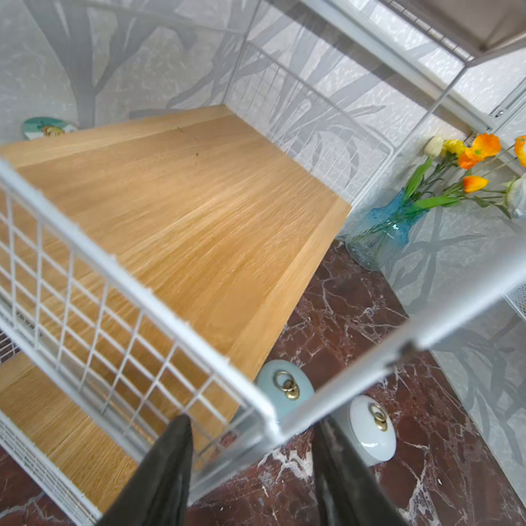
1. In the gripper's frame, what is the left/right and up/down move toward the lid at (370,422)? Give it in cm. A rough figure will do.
Go 15 cm to the right and 25 cm down.
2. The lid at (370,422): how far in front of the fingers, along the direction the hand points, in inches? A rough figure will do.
7 in from the fingertips.
